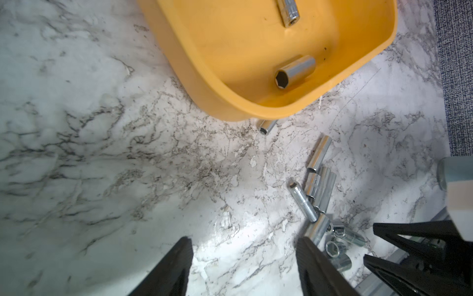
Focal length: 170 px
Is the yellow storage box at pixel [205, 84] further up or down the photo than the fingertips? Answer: up
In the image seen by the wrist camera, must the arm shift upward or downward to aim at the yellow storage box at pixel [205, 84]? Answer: up
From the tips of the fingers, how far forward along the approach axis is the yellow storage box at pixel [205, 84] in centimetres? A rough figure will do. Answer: 2
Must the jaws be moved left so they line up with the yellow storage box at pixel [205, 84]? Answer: yes
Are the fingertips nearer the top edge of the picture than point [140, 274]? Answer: yes
